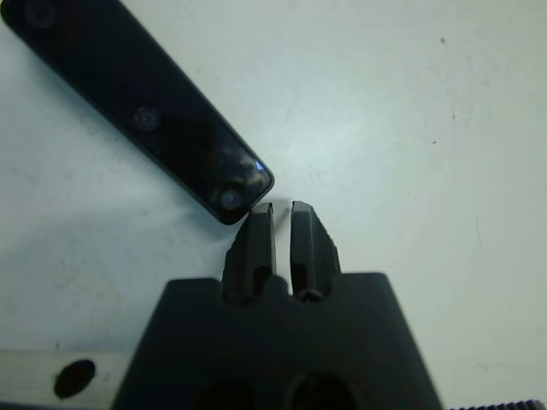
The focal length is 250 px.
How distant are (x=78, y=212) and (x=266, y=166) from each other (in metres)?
0.073

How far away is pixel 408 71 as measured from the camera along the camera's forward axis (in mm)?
123

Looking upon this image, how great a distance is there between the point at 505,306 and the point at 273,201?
0.225 meters

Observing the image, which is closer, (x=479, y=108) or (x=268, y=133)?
(x=268, y=133)

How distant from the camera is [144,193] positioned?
0.100m

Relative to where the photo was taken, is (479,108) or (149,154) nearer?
(149,154)

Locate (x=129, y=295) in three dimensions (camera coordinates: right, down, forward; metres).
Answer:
(-0.066, 0.033, 0.108)

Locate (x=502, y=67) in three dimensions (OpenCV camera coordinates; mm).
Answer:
(126, -88, 141)

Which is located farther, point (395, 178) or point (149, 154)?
point (395, 178)

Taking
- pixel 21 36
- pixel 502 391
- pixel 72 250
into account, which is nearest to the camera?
pixel 21 36

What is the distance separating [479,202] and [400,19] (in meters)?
0.119

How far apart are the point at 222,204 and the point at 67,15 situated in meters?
0.073

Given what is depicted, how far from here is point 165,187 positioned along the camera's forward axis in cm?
10.2

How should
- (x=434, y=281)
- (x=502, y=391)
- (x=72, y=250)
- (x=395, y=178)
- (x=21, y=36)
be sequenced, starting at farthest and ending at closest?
(x=502, y=391), (x=434, y=281), (x=395, y=178), (x=72, y=250), (x=21, y=36)

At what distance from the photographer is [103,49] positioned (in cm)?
7.5

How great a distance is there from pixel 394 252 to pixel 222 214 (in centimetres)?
10.5

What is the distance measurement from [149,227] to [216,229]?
0.087ft

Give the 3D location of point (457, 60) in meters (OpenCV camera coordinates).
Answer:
(0.091, -0.083, 0.130)

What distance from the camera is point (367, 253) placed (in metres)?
0.145

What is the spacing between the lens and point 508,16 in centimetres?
13.4

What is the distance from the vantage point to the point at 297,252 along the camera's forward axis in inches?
3.15

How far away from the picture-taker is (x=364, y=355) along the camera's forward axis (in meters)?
0.047

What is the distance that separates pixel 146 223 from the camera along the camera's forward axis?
4.06 inches
